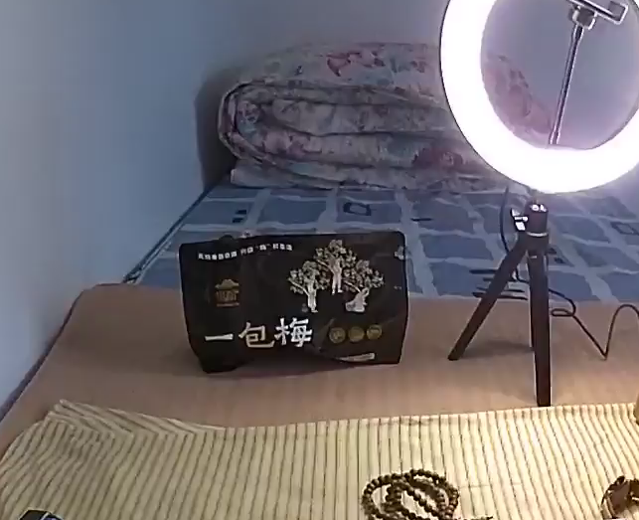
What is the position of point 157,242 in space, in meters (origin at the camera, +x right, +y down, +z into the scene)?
(-0.300, -0.038, 1.115)

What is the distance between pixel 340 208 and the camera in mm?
1254

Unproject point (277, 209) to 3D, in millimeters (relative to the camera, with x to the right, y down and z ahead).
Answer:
(-85, -105, 1258)

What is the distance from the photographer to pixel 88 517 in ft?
1.424

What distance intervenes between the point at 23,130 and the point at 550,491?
0.653 metres

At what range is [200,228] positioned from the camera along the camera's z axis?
3.858 ft

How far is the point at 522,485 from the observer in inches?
18.79

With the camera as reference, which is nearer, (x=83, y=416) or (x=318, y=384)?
(x=83, y=416)

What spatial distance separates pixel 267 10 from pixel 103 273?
113.1 centimetres

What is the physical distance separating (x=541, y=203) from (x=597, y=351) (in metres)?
0.233

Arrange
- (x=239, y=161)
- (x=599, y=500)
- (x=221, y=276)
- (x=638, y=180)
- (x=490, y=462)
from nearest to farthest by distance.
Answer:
(x=599, y=500)
(x=490, y=462)
(x=221, y=276)
(x=239, y=161)
(x=638, y=180)

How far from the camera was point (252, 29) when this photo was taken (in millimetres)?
1718

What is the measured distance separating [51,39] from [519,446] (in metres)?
0.695

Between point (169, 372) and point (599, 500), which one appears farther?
point (169, 372)

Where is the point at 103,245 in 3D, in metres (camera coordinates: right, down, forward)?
(-0.318, -0.028, 0.872)

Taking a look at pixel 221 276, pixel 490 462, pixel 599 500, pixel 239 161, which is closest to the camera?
pixel 599 500

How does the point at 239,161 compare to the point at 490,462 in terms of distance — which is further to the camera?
the point at 239,161

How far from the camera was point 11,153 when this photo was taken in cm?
60.5

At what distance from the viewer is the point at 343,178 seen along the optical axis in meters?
1.394

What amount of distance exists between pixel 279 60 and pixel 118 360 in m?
0.907

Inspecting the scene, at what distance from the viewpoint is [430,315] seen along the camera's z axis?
789 mm

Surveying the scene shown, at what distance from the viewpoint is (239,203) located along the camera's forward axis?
1312 millimetres

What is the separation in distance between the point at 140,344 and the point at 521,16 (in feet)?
5.039
